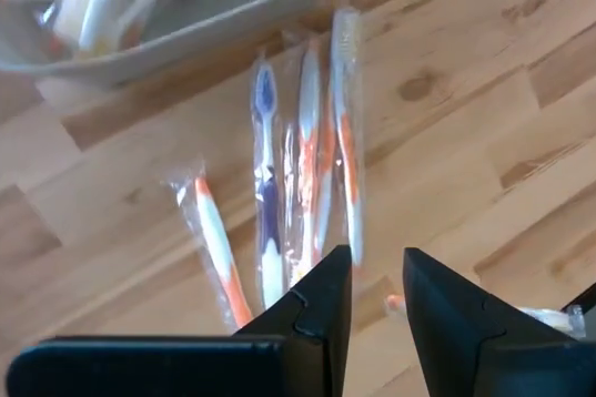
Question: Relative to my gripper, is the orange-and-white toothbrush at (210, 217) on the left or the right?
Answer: Left

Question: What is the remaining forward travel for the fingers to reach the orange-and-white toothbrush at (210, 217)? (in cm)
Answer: About 12.3 cm

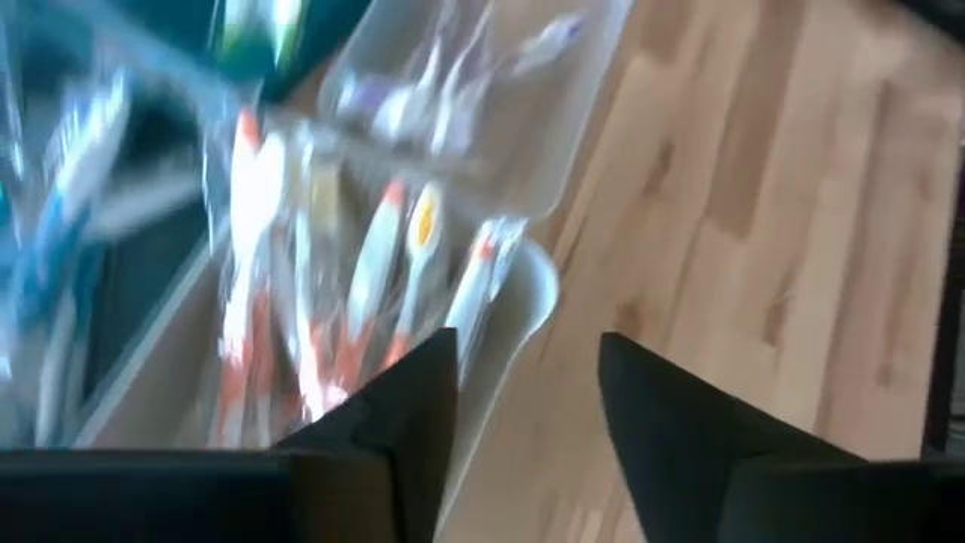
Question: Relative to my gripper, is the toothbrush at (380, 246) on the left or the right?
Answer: Left

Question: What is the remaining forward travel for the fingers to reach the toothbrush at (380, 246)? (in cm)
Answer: About 9.6 cm

